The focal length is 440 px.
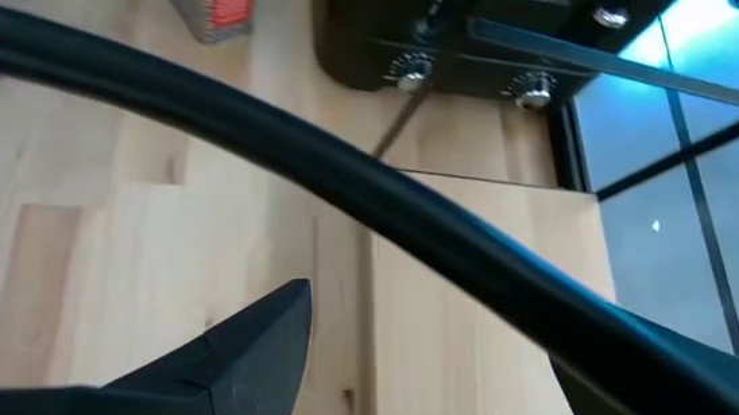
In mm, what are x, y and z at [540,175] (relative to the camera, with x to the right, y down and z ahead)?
(159, -29, 403)

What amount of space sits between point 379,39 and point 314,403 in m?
0.253

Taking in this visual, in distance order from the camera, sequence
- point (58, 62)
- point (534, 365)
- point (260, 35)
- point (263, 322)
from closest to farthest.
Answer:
point (58, 62)
point (263, 322)
point (534, 365)
point (260, 35)

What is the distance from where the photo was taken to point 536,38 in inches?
7.26

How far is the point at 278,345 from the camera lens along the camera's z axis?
0.082m

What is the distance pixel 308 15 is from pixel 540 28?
19.0 centimetres

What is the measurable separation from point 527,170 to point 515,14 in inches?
6.08

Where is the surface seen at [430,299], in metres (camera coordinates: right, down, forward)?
(0.040, 0.061, 0.284)

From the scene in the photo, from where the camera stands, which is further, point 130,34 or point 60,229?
point 130,34

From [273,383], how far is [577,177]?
0.384 metres

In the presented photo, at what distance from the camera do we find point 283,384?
85 millimetres

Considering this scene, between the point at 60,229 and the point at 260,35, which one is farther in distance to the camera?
the point at 260,35

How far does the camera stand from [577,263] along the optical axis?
32.9 centimetres

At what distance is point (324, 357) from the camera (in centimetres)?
29.6

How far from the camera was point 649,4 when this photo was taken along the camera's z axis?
0.928ft

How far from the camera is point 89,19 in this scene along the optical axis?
318mm

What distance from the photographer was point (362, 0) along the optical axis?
0.949ft

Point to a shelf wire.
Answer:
(567, 54)
